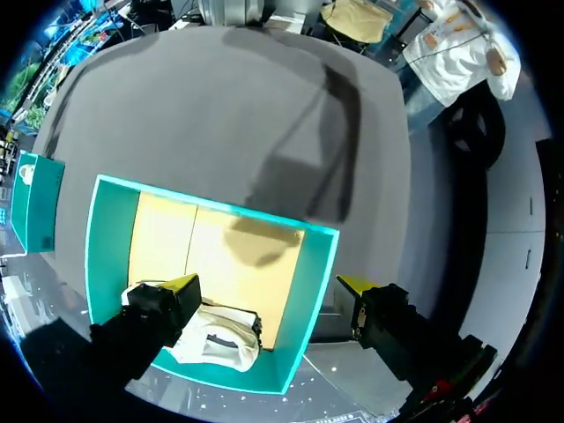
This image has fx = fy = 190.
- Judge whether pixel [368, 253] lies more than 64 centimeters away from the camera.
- no
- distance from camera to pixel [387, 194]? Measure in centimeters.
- Its depth is about 39.5 centimeters.
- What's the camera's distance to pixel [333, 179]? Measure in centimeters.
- Estimated at 37.9 centimeters.
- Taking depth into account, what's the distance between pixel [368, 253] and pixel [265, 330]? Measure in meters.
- About 0.283 meters.
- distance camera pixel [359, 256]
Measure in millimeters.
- I'd say 375 millimeters.
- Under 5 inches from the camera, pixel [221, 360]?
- no
